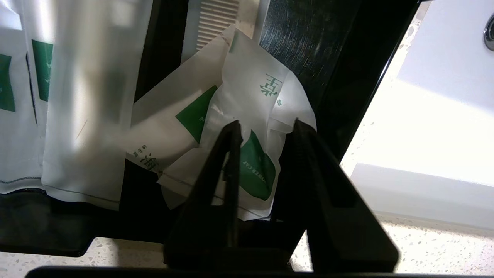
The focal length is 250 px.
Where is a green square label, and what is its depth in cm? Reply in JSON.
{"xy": [41, 47], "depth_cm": 11.7}
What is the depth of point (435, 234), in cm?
23.6
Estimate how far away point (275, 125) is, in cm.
13.5
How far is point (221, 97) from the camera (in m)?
0.133
